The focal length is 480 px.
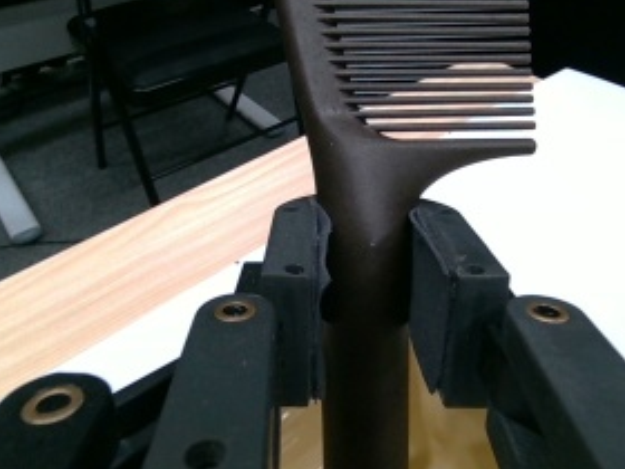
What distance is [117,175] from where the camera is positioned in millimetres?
1364

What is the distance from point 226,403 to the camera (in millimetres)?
57

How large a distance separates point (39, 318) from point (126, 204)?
105.7 cm

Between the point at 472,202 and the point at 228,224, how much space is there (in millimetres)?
169

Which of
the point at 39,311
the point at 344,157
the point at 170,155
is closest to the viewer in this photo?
the point at 344,157

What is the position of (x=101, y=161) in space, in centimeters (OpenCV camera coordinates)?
(-59.0, -20.4, 137.4)

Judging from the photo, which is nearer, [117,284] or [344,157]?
[344,157]

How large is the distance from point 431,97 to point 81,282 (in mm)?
265

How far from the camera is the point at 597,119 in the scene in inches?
15.96

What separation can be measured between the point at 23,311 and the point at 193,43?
0.870m

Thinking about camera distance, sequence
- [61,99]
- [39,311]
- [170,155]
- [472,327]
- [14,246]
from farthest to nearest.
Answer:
[61,99] → [170,155] → [14,246] → [39,311] → [472,327]

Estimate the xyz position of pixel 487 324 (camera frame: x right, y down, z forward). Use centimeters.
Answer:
(2.9, 1.5, 7.9)

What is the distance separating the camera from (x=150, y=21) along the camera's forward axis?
1093 mm

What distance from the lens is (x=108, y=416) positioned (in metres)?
0.063

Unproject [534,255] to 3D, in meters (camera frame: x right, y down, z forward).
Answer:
(0.137, 0.013, 0.291)

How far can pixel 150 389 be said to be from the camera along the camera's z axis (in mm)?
72

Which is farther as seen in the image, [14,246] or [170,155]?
[170,155]

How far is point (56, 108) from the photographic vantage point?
161.7cm

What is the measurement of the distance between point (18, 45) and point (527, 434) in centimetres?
152.3

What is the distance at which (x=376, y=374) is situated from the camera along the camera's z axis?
10.2 centimetres

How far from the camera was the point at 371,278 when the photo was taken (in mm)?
100

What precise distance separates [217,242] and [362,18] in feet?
0.794
